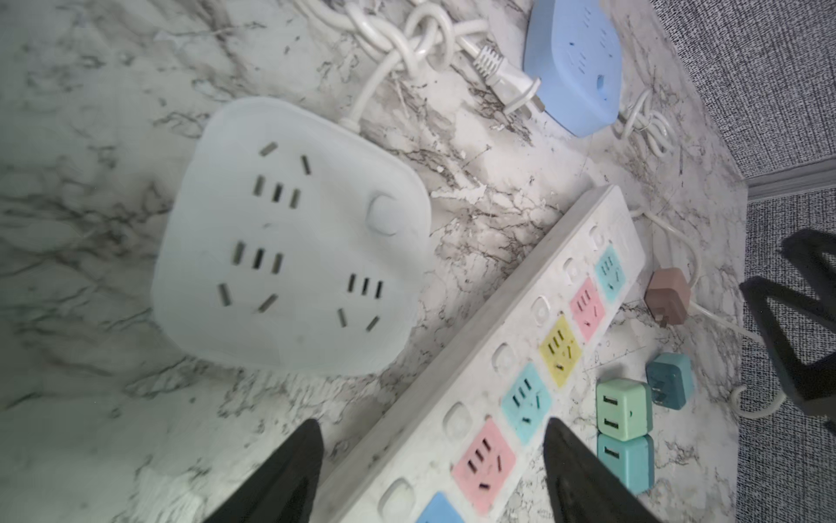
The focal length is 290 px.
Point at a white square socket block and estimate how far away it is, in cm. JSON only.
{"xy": [294, 255], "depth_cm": 10.9}
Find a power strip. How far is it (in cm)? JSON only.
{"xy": [436, 465], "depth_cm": 14.0}
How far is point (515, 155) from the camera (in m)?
0.22
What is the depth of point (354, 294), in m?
0.12
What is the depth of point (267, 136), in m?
0.11
